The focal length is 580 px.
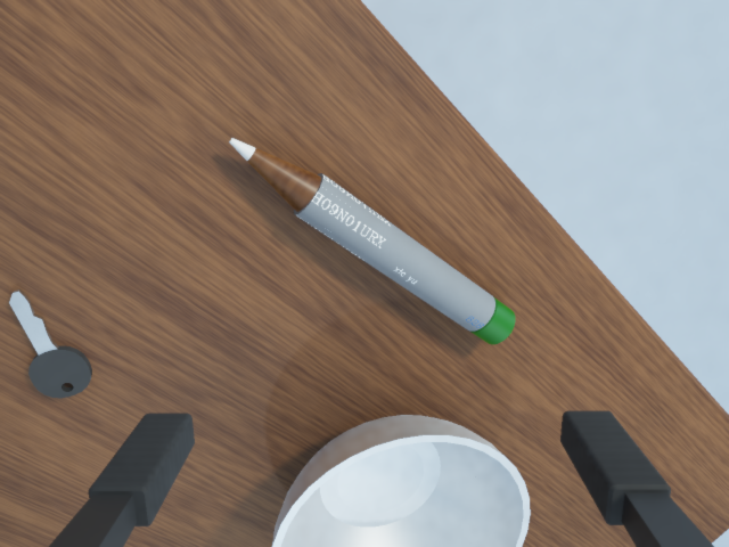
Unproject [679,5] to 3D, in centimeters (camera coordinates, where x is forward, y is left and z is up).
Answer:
(115.2, -62.3, 53.0)

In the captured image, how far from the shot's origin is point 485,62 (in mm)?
1106

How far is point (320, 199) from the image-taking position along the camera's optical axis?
19.5 cm

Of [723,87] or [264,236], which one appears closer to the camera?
[264,236]

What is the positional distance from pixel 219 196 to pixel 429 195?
0.078m

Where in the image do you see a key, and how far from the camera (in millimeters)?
[50, 356], 208 millimeters

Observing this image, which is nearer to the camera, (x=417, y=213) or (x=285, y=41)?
(x=285, y=41)

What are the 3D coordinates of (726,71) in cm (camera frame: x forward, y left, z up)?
(123.3, -76.5, 42.8)

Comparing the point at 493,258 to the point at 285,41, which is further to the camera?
the point at 493,258

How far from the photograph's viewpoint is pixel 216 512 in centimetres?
25.6

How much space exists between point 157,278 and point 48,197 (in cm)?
4.4

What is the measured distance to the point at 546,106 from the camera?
3.835 ft

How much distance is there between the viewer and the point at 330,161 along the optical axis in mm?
208

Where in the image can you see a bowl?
(406,490)

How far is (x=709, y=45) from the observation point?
1.200m

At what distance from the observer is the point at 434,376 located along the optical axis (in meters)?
0.255

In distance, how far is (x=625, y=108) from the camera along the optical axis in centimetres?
121.2

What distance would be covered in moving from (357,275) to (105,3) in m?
0.122

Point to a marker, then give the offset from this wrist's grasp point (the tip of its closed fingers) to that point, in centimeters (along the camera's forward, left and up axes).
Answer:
(383, 245), offset (9.2, -0.4, 4.0)

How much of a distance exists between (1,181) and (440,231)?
0.499ft
